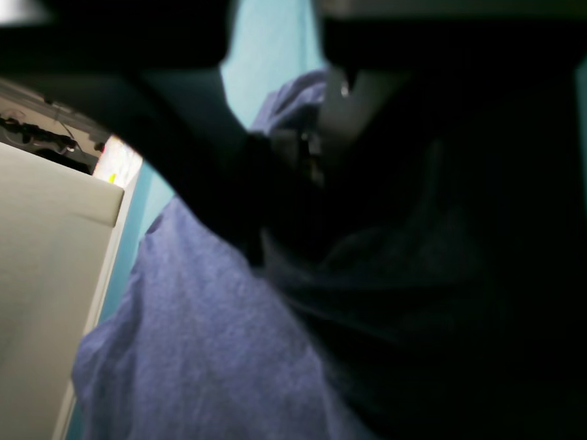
farther from viewpoint the spot at pixel <44, 147> vs the spot at pixel <117, 243>: spot at pixel <44, 147>
straight-line distance the spot at pixel <117, 243> to the spot at pixel <44, 147> (centimetres): 117.2
dist the spot at pixel <318, 388> to the spot at pixel <59, 296> (centimetres): 64.2
dist the spot at pixel <204, 277> to the spot at pixel <38, 144> (centimetres): 161.5
range to the spot at pixel <318, 388> (centimetres): 14.9
camera-to-spot at pixel <229, 427> distance (centimetres): 19.1
distance from camera to the spot at pixel <59, 296> (centimetres): 61.6
